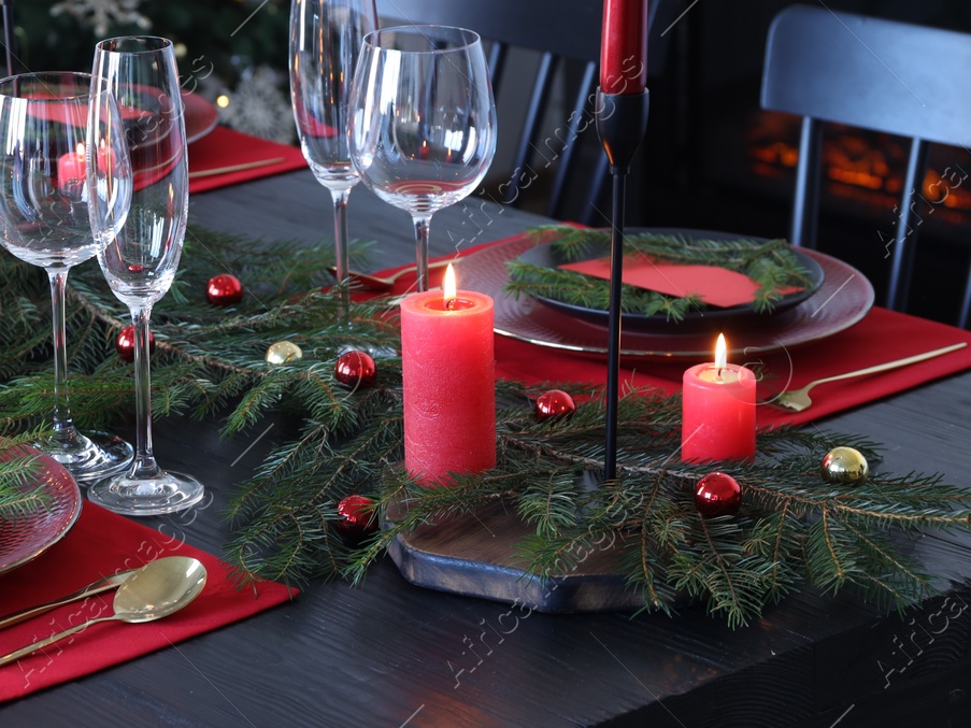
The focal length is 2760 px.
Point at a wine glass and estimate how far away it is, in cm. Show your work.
Position in the image: (141, 234)
Endpoints: (137, 36), (147, 513)
Size in the image = √((147 − 137)² + (513 − 36)²) = 477 px
Actual size ≈ 23.1 cm
Depth = focal length × actual size ÷ size in the image = 2760 × 23.1 ÷ 477 = 133.7 cm
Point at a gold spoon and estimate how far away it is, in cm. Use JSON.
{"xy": [128, 608], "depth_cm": 127.6}
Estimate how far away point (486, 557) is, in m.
1.267
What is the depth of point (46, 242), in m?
1.385
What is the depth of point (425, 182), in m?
1.430
